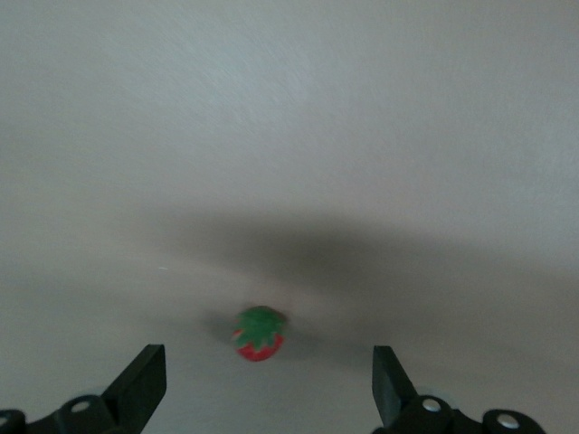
<question>i need the depth for pixel (343, 198)
(in inches) Round it.</question>
<answer>8</answer>
<question>For this image, is the small red strawberry less than 17 inches away from the camera?</question>
<answer>yes</answer>
